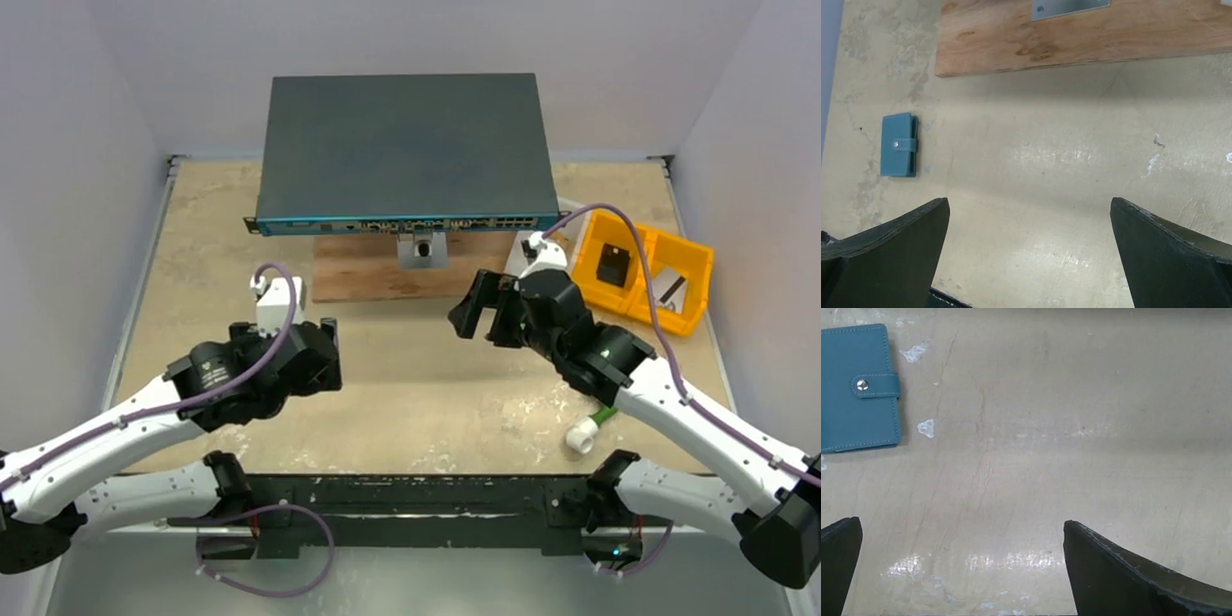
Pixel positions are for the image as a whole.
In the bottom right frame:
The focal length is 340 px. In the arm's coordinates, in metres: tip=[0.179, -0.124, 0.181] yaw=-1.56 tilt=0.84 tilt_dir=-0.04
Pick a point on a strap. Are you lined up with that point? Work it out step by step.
Strap: at (878, 385)
Where the gripper would land if it went straight down: (957, 497)
Offset right in the picture ≈ -0.069 m
Offset up in the picture ≈ 0.097 m
Picture right, in the arm's axes = (cos(yaw), sin(yaw)) = (cos(-1.56), sin(-1.56)) = (0.011, -1.000)
Picture up, in the arm's axes = (-sin(yaw), cos(yaw)) = (1.000, 0.011)
Move = offset right × picture right + offset up × picture up = -0.069 × (0.011, -1.000) + 0.097 × (1.000, 0.011) = (0.096, 0.070) m
Target = tip + move = (0.179, -0.124) + (0.096, 0.070) = (0.275, -0.054) m
Distance to move = √(0.096² + 0.070²) = 0.119 m
Lined up (within 0.02 m)? 0.119 ≥ 0.02, so no
